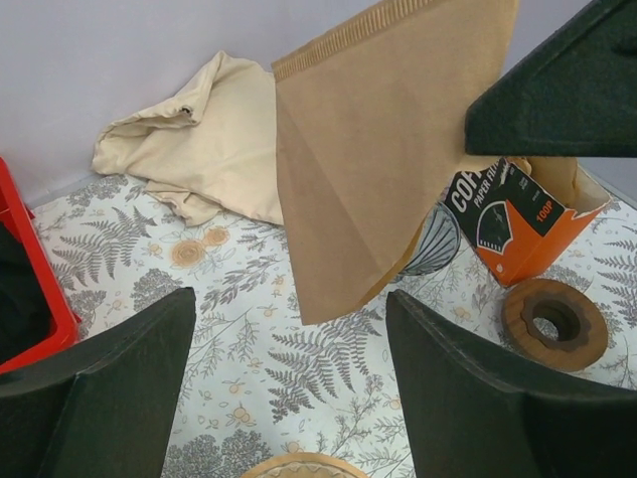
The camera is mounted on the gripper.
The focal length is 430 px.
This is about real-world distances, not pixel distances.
From the point at column 202, row 209 to the point at column 579, row 360 it is 440mm.
The range from the camera to the point at column 202, row 209 is 536mm.
The point at column 400, row 340 sits 134mm from the camera.
The point at column 10, row 230 is at a depth of 506mm.
From where the picture was taken, the point at column 579, row 360 is about 425mm away.
